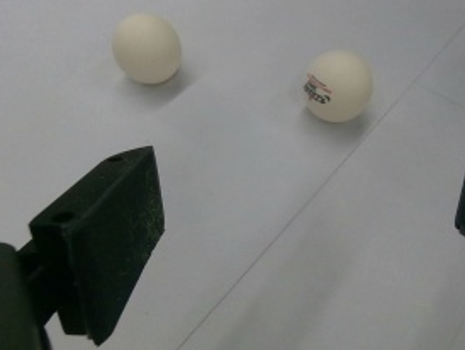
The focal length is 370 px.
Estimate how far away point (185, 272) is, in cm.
17.2
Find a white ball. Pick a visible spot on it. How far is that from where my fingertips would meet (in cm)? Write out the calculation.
Where the fingertips would meet: at (302, 183), depth ~ 10.8 cm
White ball: at (145, 39), depth ~ 20.8 cm
Forward = object depth - fingertip depth = 20.8 - 10.8 = 10.0 cm
Right of the fingertips ~ -8.5 cm
Down from the fingertips ~ -8.6 cm
Total distance = sqrt(forward**2 + right**2 + down**2) = sqrt(10.0**2 + (-8.5)**2 + (-8.6)**2) = 15.7 cm
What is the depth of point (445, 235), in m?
0.189
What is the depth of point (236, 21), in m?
0.272
